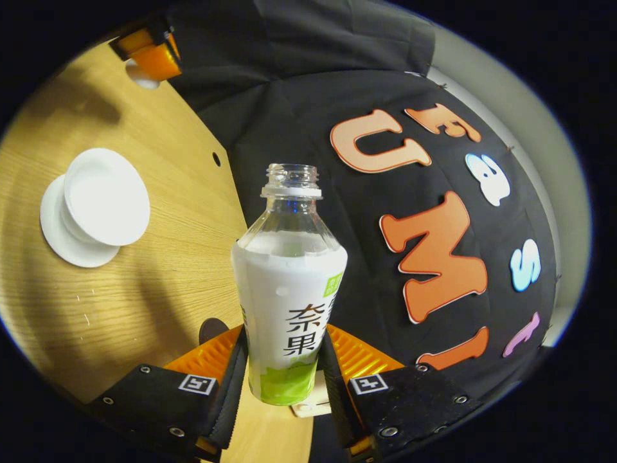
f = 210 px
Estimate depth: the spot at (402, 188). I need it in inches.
21.5 inches.
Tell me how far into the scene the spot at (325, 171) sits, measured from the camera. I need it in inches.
23.1 inches.
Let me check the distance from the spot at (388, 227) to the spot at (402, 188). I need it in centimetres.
14.5 centimetres.
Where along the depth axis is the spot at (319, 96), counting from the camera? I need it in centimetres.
64.4 centimetres.
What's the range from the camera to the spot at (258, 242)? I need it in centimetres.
8.3 centimetres.
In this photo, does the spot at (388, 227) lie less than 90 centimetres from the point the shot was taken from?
Yes.
